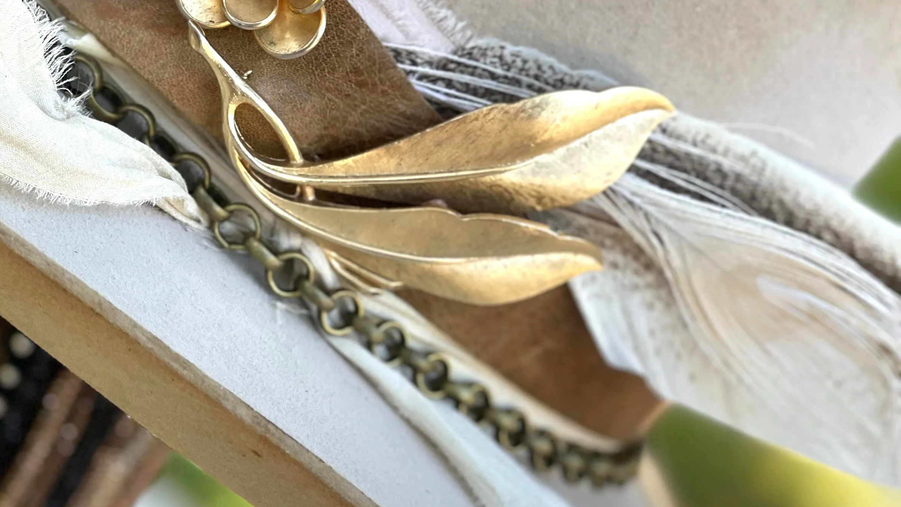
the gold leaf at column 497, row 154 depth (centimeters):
29.8
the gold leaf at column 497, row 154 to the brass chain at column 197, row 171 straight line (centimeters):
4.8
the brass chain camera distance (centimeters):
30.0
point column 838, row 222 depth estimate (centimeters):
31.2
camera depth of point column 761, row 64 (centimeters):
31.2
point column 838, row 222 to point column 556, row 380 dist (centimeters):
5.7
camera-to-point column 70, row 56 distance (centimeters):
29.3
